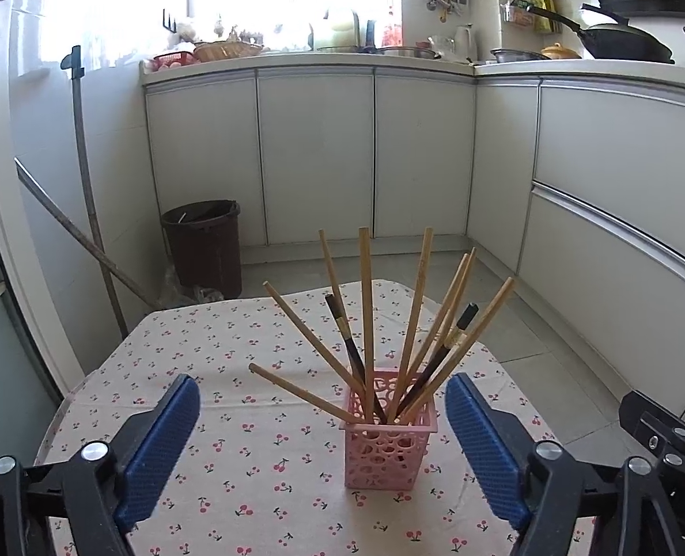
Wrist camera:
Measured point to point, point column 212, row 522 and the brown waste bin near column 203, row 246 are 33.4 in apart.
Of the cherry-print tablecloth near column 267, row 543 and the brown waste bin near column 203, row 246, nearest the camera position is the cherry-print tablecloth.
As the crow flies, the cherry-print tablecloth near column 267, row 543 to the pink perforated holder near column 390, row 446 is 5.8 in.
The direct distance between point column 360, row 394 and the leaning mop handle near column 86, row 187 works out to 25.3 in.
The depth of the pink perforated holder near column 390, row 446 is 10.7 in.
